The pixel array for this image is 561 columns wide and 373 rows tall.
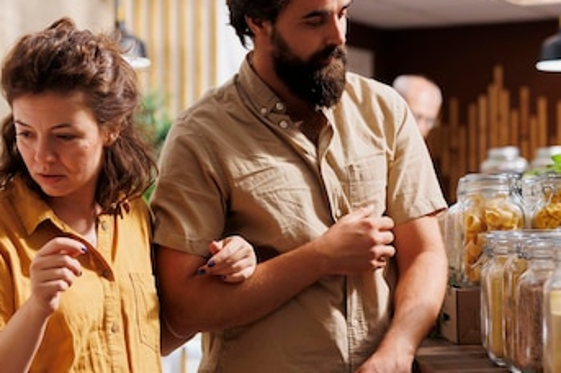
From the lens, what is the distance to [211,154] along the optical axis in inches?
96.4

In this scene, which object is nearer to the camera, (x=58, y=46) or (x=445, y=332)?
(x=58, y=46)

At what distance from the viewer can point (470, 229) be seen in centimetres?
259

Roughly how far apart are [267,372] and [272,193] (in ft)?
1.03

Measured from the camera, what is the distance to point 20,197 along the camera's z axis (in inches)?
84.7

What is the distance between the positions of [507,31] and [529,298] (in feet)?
31.1

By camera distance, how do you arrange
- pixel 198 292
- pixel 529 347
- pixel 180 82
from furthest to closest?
1. pixel 180 82
2. pixel 198 292
3. pixel 529 347

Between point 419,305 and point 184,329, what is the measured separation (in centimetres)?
42

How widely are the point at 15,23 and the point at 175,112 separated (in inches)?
45.1

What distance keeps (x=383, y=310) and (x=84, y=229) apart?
587 mm

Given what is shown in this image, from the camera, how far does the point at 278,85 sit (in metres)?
2.50

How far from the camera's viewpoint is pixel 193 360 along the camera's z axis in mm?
4195

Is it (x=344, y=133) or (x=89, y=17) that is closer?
(x=344, y=133)

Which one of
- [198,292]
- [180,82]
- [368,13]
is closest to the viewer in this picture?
[198,292]

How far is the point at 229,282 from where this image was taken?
233 centimetres

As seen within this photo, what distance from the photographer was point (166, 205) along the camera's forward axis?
2.39m

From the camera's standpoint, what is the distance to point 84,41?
218 cm

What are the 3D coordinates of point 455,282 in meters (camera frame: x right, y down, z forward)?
(0.34, 0.18, 2.64)

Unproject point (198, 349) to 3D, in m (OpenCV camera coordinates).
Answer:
(-0.25, 0.50, 4.21)

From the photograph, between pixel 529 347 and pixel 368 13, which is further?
pixel 368 13

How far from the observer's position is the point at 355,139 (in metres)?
2.51

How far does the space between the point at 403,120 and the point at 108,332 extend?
2.54 feet

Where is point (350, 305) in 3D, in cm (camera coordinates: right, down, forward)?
(12, 21, 243)
